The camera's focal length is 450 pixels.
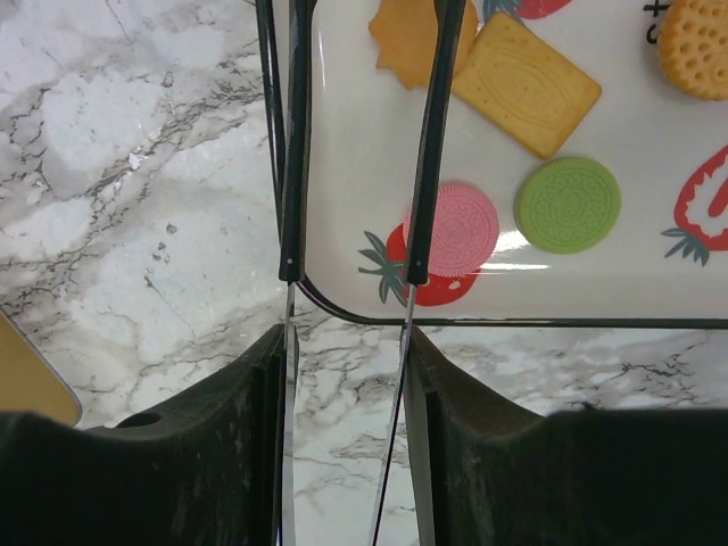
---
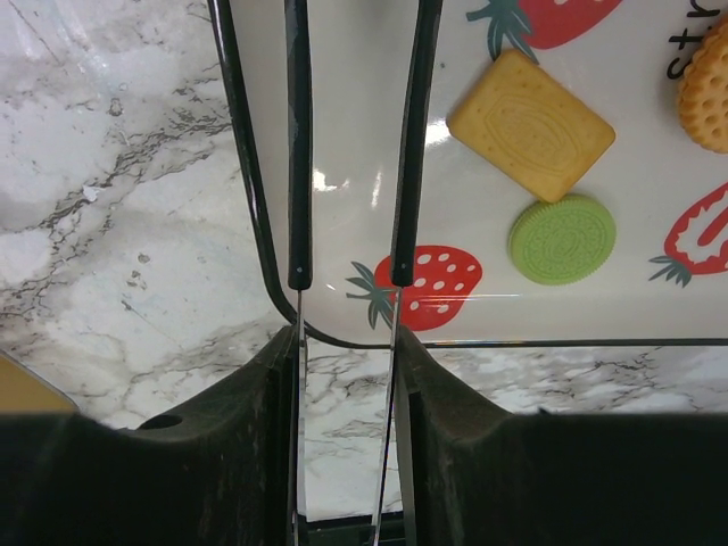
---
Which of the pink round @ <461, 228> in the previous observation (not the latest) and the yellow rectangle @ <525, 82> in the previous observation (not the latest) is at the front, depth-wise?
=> That's the yellow rectangle.
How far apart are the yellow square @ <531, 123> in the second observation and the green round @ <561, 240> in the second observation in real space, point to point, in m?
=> roughly 0.057m
